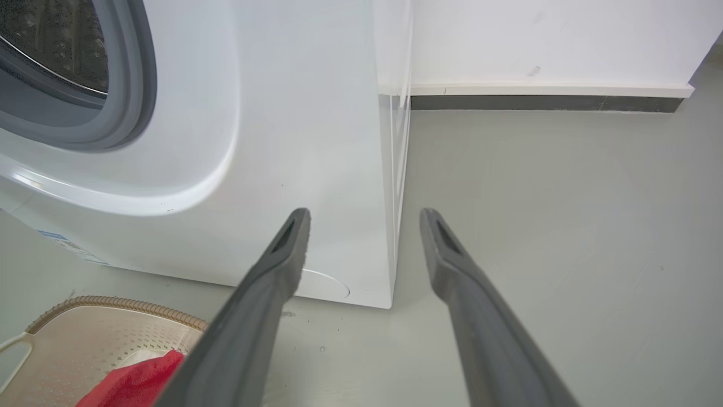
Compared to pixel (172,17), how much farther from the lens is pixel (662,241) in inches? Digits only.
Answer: 11.8
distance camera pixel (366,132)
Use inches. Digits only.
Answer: 6.9
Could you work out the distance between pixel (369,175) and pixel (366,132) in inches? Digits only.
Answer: 1.5
